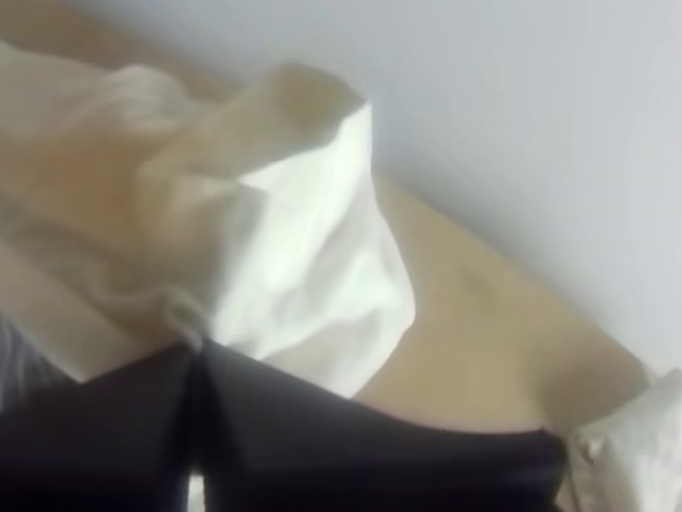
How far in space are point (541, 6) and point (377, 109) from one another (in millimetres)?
161

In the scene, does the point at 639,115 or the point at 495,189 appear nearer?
the point at 639,115

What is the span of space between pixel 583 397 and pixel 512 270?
0.319ft

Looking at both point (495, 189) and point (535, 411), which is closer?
point (535, 411)

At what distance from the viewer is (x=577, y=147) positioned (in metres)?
0.399

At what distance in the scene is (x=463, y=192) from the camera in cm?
45.5

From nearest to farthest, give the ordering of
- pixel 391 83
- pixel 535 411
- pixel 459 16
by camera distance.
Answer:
pixel 535 411
pixel 459 16
pixel 391 83

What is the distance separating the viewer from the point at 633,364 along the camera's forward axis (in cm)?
35.8

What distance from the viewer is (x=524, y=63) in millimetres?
367

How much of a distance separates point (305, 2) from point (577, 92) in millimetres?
224

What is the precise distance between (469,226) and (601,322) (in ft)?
0.626

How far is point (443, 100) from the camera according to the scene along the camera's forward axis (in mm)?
404

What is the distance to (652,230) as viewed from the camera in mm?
424

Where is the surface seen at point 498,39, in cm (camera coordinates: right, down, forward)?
(12.6, -15.5, 36.0)

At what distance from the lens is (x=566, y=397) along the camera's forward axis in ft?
0.972

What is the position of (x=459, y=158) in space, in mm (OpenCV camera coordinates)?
(102, -79, 434)

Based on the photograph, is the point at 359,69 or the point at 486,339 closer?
the point at 486,339

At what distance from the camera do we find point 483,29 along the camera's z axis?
0.359 metres

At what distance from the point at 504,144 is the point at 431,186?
7.7 centimetres

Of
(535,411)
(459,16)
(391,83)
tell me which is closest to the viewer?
(535,411)

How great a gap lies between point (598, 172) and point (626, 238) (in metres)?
0.076

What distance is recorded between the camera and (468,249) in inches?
12.90

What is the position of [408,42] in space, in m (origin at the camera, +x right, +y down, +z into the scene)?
(0.058, -0.160, 0.379)
